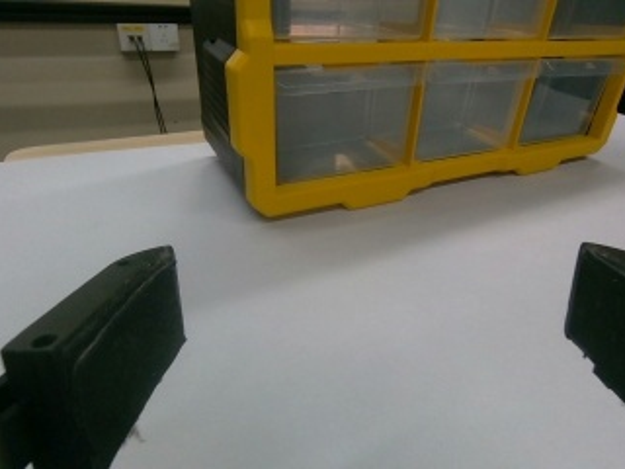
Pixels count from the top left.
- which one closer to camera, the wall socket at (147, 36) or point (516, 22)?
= point (516, 22)
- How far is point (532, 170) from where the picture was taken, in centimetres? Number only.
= 40.3
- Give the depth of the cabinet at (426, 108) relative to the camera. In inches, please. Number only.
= 13.1
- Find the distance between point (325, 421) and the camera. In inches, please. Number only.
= 7.0
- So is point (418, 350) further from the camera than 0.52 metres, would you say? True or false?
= false
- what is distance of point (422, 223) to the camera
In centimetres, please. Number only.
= 31.9
